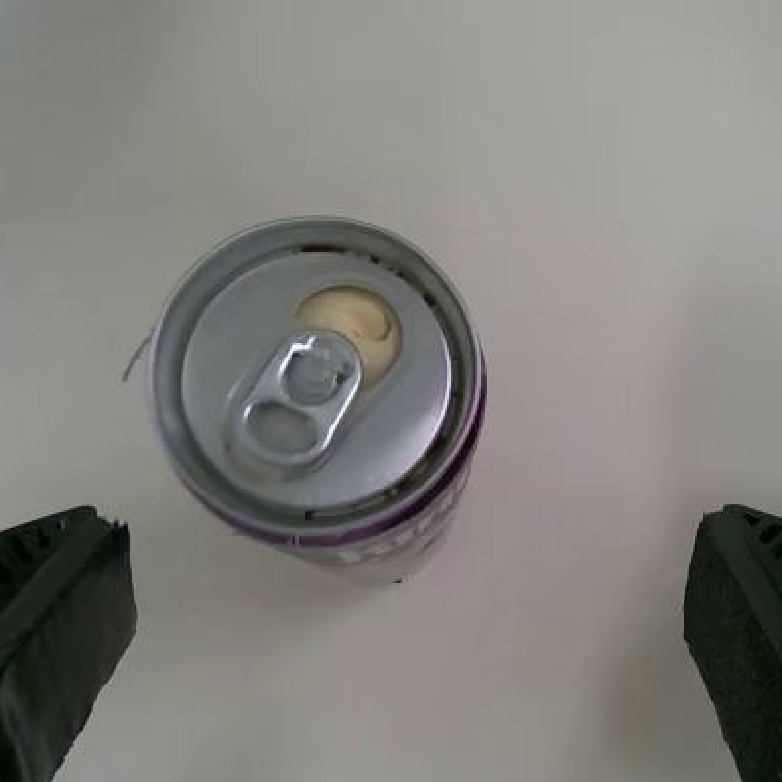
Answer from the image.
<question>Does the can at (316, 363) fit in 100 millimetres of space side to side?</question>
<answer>yes</answer>
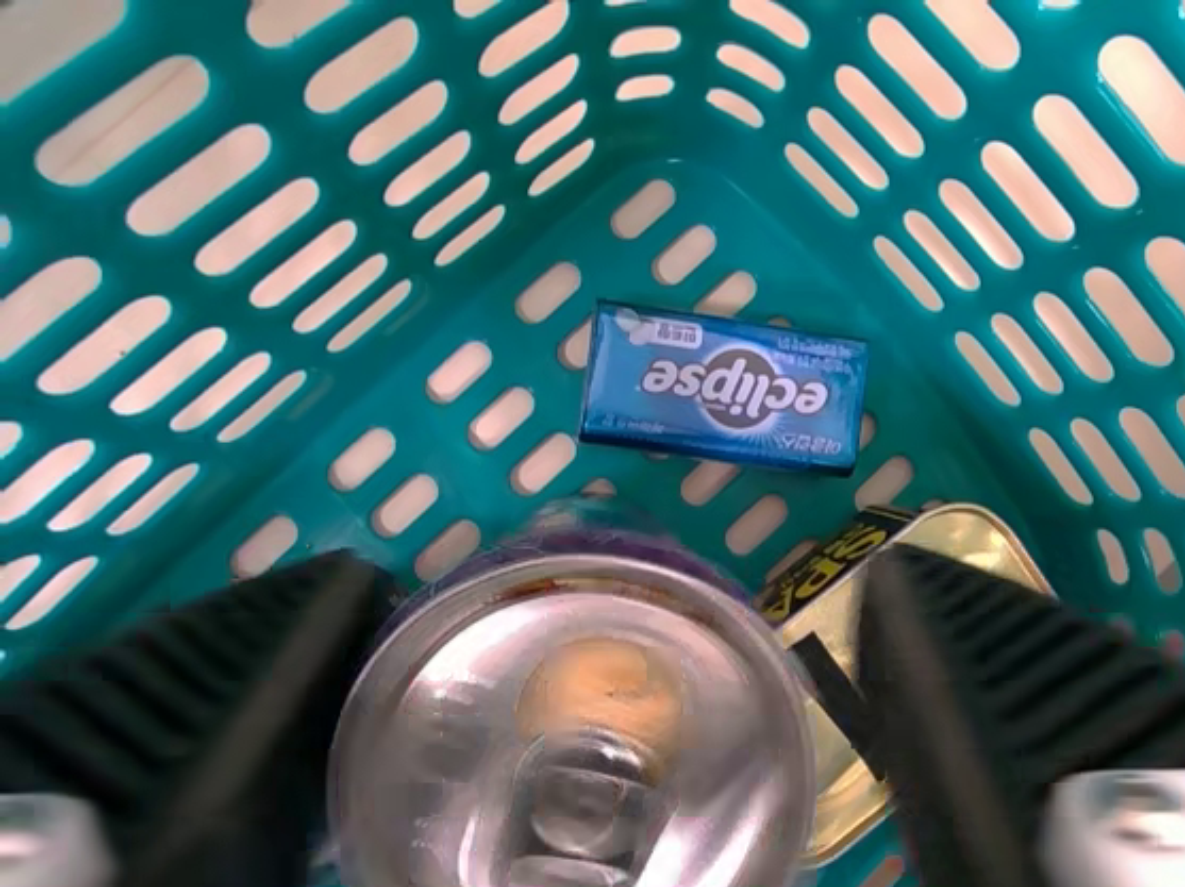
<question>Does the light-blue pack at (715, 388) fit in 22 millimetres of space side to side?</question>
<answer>no</answer>
